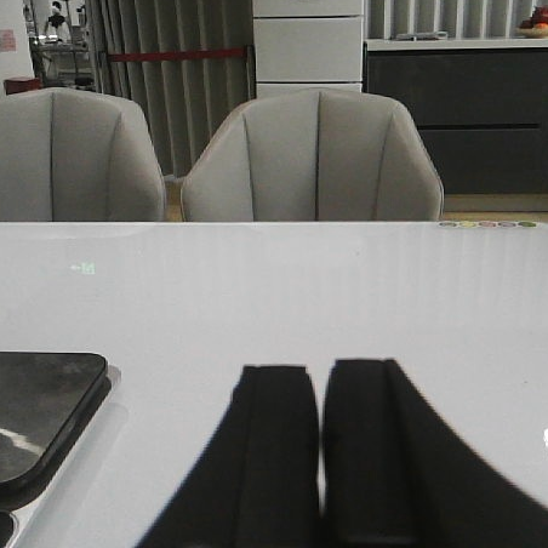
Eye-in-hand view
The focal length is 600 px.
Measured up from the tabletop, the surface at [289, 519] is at 222 mm.
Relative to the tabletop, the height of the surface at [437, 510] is 223 mm.
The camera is 275 mm above the tabletop.
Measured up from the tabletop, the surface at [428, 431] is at 220 mm.
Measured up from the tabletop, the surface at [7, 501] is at 26 mm.
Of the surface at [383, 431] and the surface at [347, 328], the surface at [383, 431] is higher.
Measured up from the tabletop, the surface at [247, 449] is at 220 mm.
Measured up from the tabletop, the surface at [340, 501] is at 218 mm.
